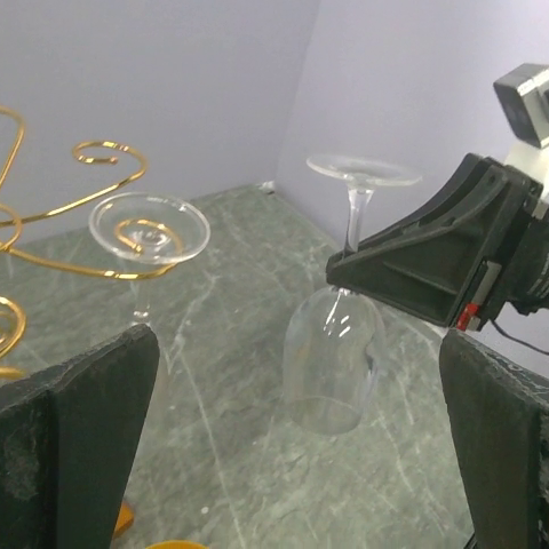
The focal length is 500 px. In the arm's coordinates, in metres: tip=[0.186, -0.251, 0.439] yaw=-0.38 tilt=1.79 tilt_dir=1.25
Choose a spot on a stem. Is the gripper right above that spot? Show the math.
Stem: pixel (360, 195)
Going straight down, the gripper lands: below the picture
Offset right in the picture ≈ 0.041 m
Offset up in the picture ≈ 0.158 m
Picture right, in the arm's axes = (cos(yaw), sin(yaw)) = (cos(-0.38), sin(-0.38)) = (0.929, -0.371)
Picture up, in the arm's axes = (-sin(yaw), cos(yaw)) = (0.371, 0.929)
Move = offset right × picture right + offset up × picture up = 0.041 × (0.929, -0.371) + 0.158 × (0.371, 0.929) = (0.097, 0.132) m
Goal = tip + move = (0.186, -0.251) + (0.097, 0.132) = (0.283, -0.119) m
Distance to move = √(0.097² + 0.132²) = 0.164 m
Lined up (within 0.02 m)? 0.164 ≥ 0.02, so no
